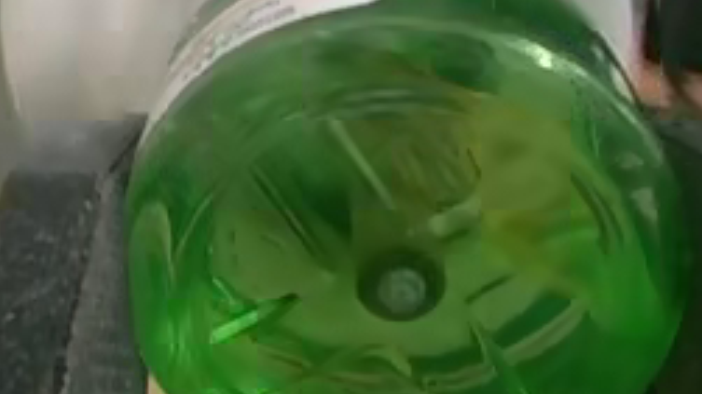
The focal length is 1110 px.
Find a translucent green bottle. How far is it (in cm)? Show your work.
Location: (409, 244)
Edges: (131, 231), (669, 182)
Size in pixels = sqrt((669 - 131)^2 + (231 - 182)^2) = 540 px
Physical size: about 3.9 cm
Depth = focal length * physical size / size in pixels = 1110 * 3.9 / 540 = 8.0 cm
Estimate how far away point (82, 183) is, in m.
0.08
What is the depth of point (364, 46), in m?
0.08
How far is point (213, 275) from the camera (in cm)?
8.3
